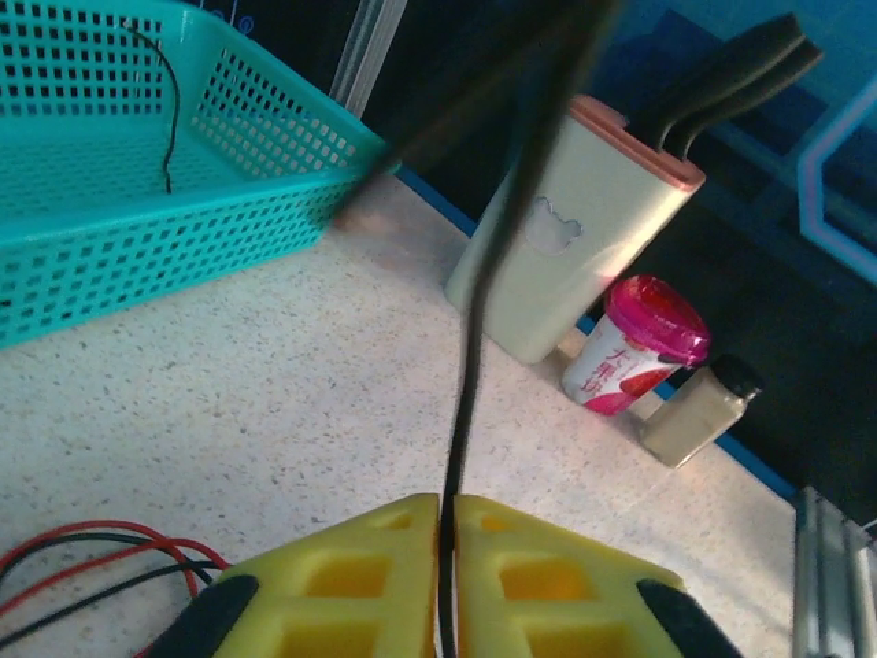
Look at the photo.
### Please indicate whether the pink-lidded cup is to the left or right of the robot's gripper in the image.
right

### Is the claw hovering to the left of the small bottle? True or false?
true

